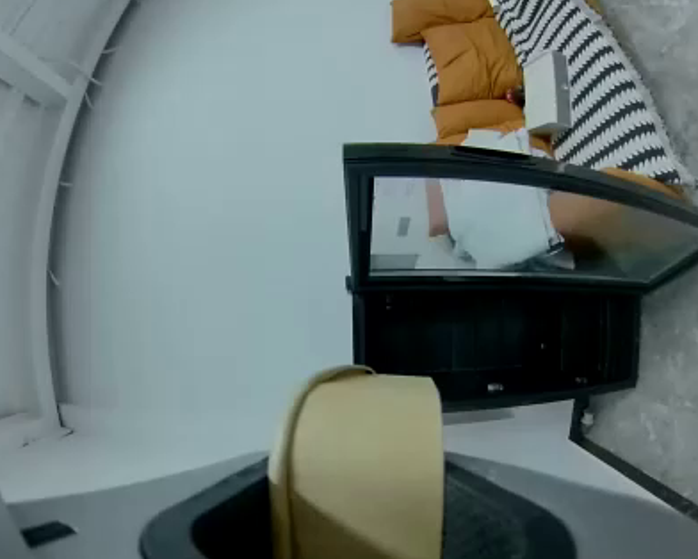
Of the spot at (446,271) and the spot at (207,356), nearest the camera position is the spot at (446,271).
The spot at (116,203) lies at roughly 1.191 m from the camera.
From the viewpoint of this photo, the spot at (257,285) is 1.107 m away.
